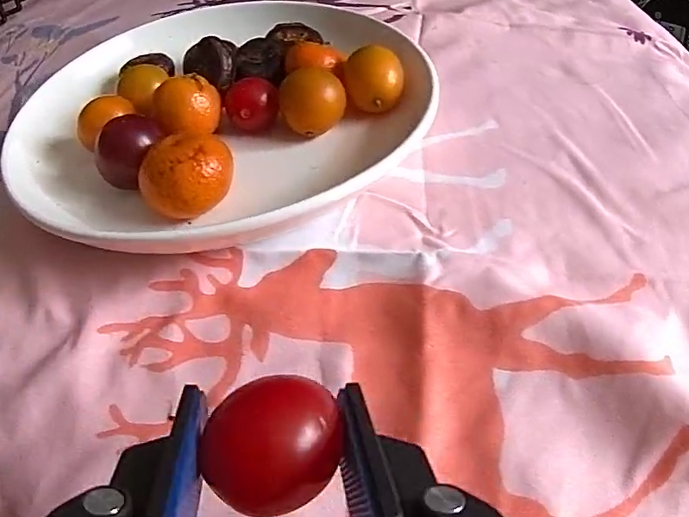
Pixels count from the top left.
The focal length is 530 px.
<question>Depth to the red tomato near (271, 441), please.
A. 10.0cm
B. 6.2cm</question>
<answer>A</answer>
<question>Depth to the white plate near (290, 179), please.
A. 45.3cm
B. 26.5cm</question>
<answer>B</answer>
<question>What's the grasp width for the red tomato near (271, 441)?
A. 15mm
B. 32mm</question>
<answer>B</answer>
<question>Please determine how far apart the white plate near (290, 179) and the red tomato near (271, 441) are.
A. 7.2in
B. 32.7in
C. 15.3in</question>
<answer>A</answer>
